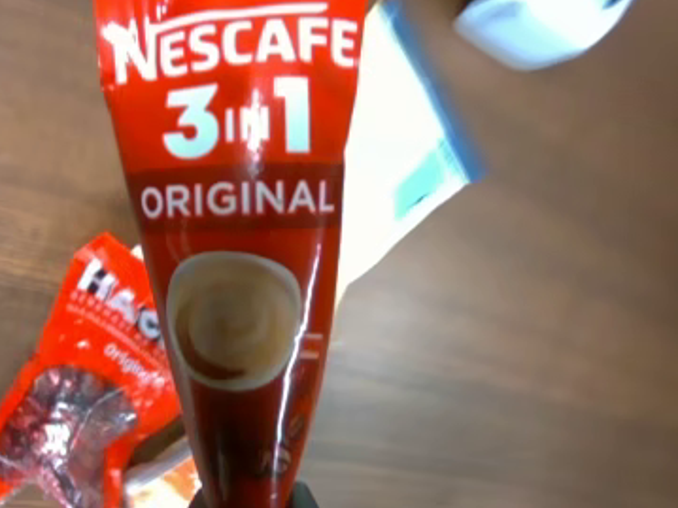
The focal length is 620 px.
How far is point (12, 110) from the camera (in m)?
0.300
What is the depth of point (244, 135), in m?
0.071
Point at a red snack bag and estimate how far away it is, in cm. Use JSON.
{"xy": [89, 401], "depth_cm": 30.0}
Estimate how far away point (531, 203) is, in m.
0.482
